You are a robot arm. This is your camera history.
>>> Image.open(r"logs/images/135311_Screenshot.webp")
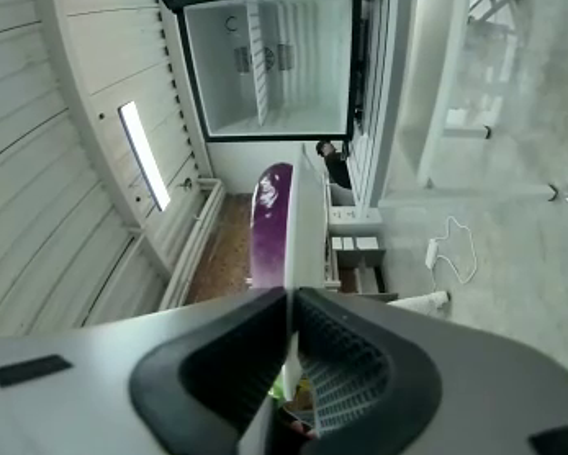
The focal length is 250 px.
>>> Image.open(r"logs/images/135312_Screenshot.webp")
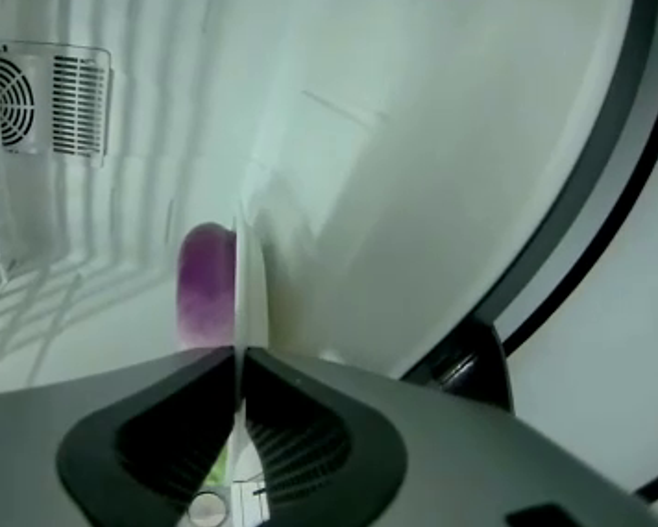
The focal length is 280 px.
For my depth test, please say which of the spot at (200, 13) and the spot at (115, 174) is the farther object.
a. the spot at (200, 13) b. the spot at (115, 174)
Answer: b
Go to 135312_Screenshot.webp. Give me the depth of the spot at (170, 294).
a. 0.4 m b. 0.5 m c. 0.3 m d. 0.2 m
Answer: c
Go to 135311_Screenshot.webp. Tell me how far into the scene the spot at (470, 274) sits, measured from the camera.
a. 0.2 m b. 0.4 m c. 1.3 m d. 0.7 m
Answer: c
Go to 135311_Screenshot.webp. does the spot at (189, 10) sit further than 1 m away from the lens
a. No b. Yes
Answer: a
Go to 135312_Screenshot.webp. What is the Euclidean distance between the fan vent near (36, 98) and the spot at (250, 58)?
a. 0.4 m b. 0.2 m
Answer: b
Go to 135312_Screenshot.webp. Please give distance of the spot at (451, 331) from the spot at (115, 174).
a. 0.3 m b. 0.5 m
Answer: a
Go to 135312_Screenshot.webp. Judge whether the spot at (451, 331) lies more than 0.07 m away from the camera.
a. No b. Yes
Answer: b
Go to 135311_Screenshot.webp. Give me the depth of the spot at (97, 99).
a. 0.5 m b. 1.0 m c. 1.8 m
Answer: c
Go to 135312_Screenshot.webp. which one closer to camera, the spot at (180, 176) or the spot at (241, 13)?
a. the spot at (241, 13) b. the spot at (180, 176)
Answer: a
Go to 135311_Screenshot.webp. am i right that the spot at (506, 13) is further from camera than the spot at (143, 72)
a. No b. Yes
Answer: a
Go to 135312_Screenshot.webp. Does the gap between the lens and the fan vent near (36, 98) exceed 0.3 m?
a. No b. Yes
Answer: a
